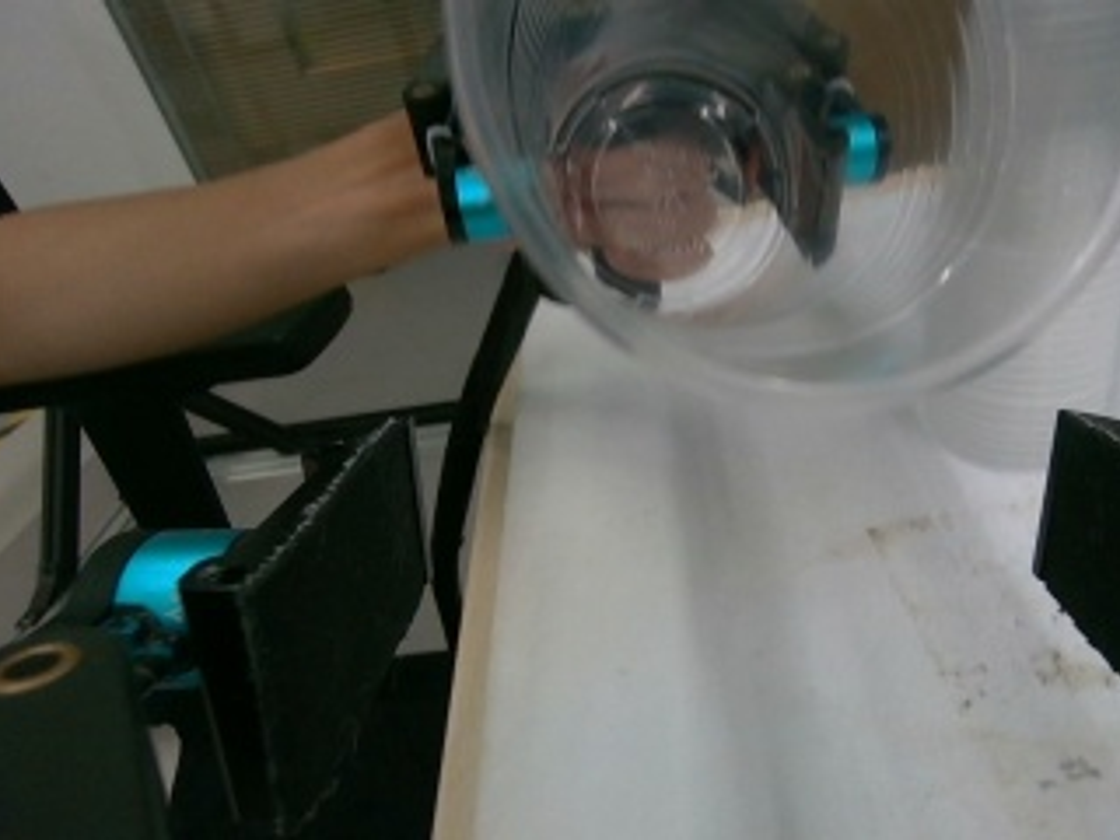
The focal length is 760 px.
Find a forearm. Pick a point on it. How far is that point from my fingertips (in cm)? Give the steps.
Where the fingertips would meet: at (710, 463), depth ≈ 11.2 cm
Forearm: at (96, 285), depth ≈ 35.4 cm
Ahead = object depth − fingertip depth = 35.4 − 11.2 = 24.2 cm
Right of the fingertips ≈ -26.8 cm
Down from the fingertips ≈ -6.9 cm
Total distance = √(ahead² + right² + down²) = √(24.2² + (-26.8)² + (-6.9)²) = 36.8 cm
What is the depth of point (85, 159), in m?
1.875
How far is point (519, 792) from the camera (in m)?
0.217
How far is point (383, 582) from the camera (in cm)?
8.8
